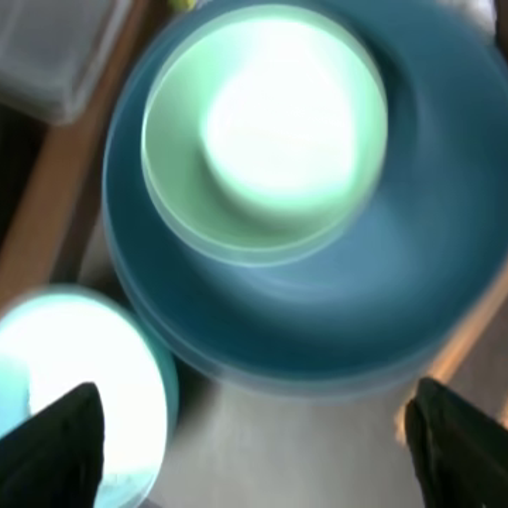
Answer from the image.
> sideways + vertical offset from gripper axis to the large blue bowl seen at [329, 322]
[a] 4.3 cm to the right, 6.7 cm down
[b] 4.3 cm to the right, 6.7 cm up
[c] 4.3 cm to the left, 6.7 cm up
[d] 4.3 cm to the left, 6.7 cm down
[a] 4.3 cm to the right, 6.7 cm down
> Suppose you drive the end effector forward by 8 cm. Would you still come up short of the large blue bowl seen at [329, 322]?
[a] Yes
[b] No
[a] Yes
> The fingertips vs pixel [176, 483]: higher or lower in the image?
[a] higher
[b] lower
[a] higher
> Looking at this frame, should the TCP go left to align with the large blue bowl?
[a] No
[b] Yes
[a] No
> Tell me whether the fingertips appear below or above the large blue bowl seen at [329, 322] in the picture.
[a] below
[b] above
[a] below
